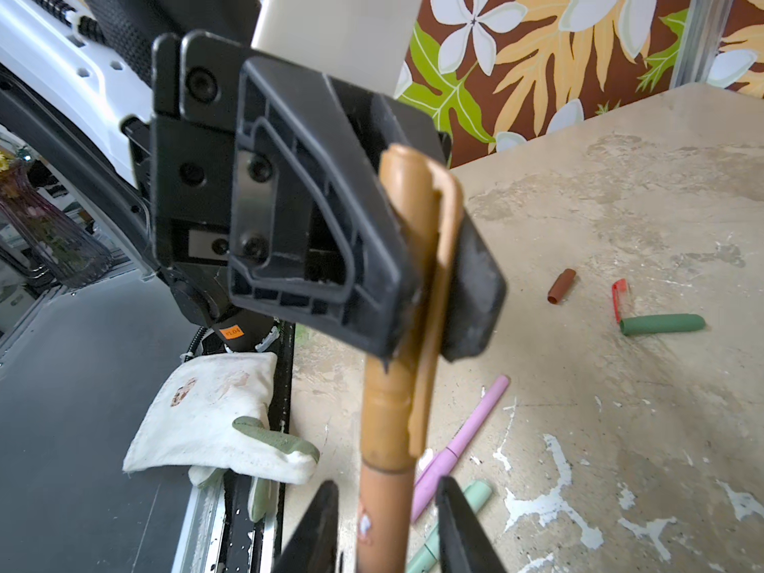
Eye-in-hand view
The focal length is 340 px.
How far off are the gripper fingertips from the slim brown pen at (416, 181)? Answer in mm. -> 79 millimetres
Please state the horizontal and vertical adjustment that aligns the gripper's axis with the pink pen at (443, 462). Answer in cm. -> Right: 4.5 centimetres; down: 13.1 centimetres
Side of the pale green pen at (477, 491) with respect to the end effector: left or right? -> Right
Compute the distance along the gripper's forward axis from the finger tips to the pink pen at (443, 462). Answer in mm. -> 123 millimetres
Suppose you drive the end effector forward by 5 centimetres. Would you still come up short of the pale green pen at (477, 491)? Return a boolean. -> True
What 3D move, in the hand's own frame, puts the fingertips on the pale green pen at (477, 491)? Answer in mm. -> Right: 67 millimetres; down: 135 millimetres; forward: 102 millimetres
